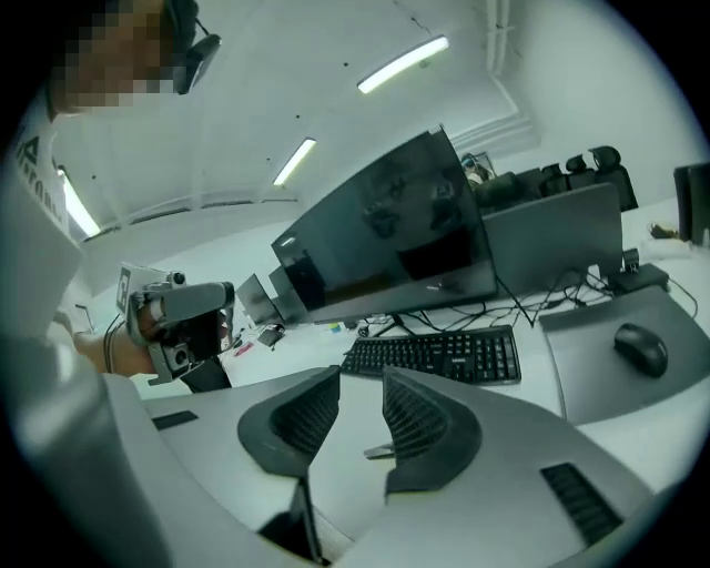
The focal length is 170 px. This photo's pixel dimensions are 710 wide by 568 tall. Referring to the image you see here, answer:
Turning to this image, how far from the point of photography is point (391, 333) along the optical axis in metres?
0.53

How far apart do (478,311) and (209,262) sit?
3.97m

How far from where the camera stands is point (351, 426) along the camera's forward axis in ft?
0.96

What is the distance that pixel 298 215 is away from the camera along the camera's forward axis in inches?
179.24

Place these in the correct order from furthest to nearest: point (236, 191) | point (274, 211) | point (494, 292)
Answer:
1. point (274, 211)
2. point (236, 191)
3. point (494, 292)

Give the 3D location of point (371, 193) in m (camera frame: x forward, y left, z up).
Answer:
(0.333, -0.028, 0.197)

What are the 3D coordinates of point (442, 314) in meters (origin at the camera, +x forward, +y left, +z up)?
(0.503, -0.273, -0.097)

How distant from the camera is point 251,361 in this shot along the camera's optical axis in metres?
0.91

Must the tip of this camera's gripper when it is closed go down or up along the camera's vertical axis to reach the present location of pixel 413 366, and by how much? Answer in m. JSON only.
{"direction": "down", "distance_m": 0.135}

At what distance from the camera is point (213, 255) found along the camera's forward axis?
2.70m

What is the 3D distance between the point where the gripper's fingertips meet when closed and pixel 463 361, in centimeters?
30.7

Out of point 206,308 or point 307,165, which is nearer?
point 206,308

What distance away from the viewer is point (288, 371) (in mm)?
620

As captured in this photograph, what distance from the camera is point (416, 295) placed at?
0.39m

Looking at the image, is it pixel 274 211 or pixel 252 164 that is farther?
pixel 274 211

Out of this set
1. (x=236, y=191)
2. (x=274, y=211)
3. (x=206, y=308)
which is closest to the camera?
(x=206, y=308)

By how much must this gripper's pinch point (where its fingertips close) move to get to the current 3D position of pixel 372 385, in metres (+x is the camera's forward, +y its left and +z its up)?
(0.273, -0.043, -0.200)

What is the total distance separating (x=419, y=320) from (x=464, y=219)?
36.2 centimetres

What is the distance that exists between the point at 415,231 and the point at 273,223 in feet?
14.68

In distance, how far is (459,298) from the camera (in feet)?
1.12

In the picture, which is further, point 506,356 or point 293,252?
point 293,252

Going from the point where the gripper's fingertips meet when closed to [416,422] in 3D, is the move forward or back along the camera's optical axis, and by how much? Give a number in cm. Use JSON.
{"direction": "back", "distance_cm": 4.7}

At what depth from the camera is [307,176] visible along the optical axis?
385.6cm

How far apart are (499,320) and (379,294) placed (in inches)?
12.91

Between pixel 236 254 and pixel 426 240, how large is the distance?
12.793 ft

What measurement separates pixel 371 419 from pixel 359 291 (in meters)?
0.32

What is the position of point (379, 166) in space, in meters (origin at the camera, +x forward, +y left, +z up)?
(0.297, -0.045, 0.240)
